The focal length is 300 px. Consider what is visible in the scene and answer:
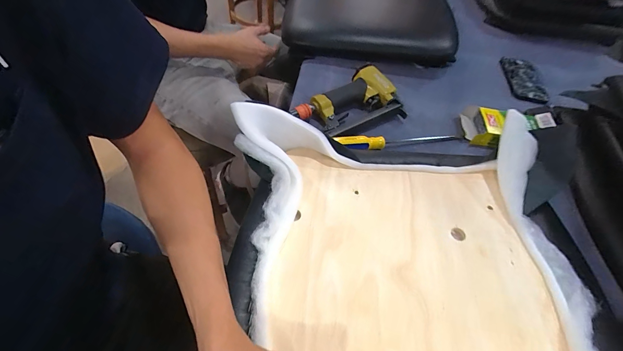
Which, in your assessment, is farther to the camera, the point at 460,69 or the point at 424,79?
the point at 460,69

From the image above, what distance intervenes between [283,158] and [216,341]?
8.85 inches

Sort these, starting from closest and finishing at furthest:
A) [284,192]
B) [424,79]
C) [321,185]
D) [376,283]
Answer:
[376,283], [284,192], [321,185], [424,79]

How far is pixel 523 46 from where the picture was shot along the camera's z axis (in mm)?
887

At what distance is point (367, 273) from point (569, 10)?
101.8 centimetres

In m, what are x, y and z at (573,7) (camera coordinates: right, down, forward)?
(0.744, -0.477, 0.841)

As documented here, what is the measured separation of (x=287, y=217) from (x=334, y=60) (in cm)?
45.2

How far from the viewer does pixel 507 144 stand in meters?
0.46

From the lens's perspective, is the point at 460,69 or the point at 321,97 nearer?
the point at 321,97

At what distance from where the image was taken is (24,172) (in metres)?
0.20

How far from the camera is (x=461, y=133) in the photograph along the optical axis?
59.5 centimetres

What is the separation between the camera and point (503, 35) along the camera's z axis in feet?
2.87

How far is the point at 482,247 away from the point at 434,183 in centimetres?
11.1

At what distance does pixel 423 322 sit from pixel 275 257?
0.18 m

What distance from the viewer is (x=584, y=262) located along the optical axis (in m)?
0.43

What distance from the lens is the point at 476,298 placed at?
352 mm

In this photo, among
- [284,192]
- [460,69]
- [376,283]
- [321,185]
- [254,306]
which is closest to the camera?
[254,306]

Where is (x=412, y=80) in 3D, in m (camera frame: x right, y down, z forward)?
(0.239, -0.223, 0.698)

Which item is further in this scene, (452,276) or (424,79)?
(424,79)

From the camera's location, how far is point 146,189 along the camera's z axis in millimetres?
328

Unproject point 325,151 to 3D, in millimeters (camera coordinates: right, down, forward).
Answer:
(23, -38, 466)

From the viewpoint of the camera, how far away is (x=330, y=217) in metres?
0.41

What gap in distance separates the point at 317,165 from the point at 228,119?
0.27 m
